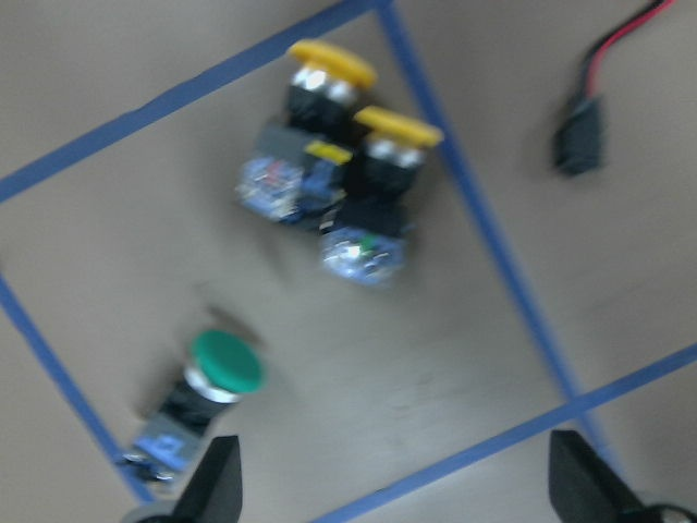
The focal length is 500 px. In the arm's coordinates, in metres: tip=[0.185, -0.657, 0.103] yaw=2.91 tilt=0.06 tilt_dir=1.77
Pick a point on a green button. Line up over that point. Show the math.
Green button: at (223, 356)
Going straight down, the gripper lands at: (370, 334)
Offset right in the picture ≈ -0.071 m
Offset up in the picture ≈ 0.003 m
Picture right, in the arm's axes = (cos(yaw), sin(yaw)) = (cos(2.91), sin(2.91)) = (-0.973, 0.230)
Picture up, in the arm's axes = (-sin(yaw), cos(yaw)) = (-0.230, -0.973)
Move = offset right × picture right + offset up × picture up = -0.071 × (-0.973, 0.230) + 0.003 × (-0.230, -0.973) = (0.068, -0.019) m
Target = tip + move = (0.185, -0.657) + (0.068, -0.019) = (0.253, -0.676) m
Length of the move = √(0.068² + (-0.019)²) = 0.071 m
Lined up before the move (within 0.02 m)? 0.071 ≥ 0.02, so no
